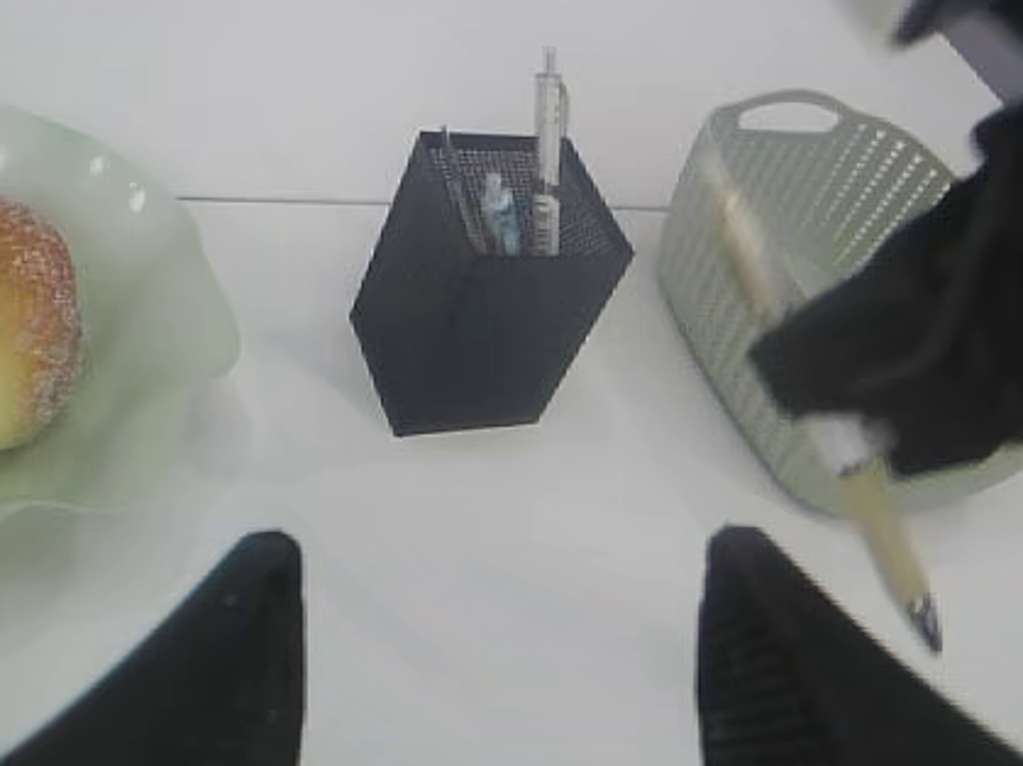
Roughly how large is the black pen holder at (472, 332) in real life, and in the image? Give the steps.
Physical size ≈ 12.0 cm
Edges: (434, 430), (536, 166)
Apparent size = √((536 - 434)² + (430 - 166)²) = 283 px
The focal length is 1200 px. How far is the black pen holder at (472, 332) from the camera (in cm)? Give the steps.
Depth = focal length · physical size / apparent size = 1200 · 12.0 / 283 = 50.9 cm
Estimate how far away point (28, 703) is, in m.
0.382
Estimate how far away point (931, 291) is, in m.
0.293
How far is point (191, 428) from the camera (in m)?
0.476
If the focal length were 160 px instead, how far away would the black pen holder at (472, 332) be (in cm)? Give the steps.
Depth = focal length · physical size / apparent size = 160 · 12.0 / 283 = 6.8 cm
